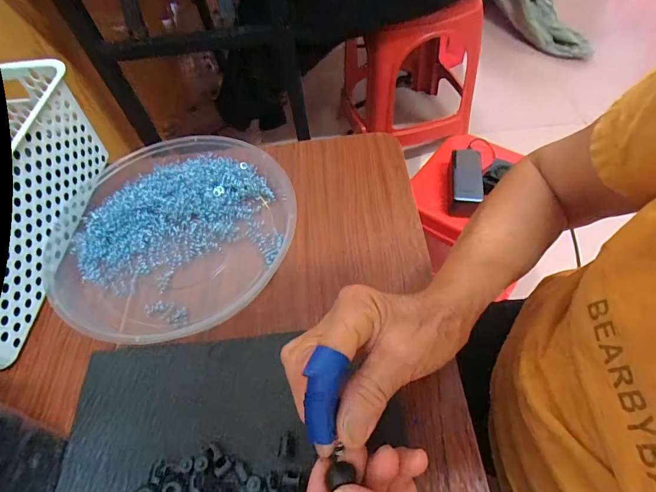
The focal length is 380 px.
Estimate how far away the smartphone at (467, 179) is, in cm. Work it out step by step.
Opposite edges: (466, 148), (468, 202)
Actual span across the line of sight ≈ 9.9 cm
Apparent span = √((468 − 466)² + (202 − 148)²) = 54 px
Depth = focal length × actual span / apparent span = 380 × 9.9 / 54 = 69.7 cm
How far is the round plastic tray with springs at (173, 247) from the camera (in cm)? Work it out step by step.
Opposite edges: (47, 240), (291, 240)
Actual span across the line of sight ≈ 24.0 cm
Apparent span = 291 − 47 = 244 px
Depth = focal length × actual span / apparent span = 380 × 24.0 / 244 = 37.4 cm
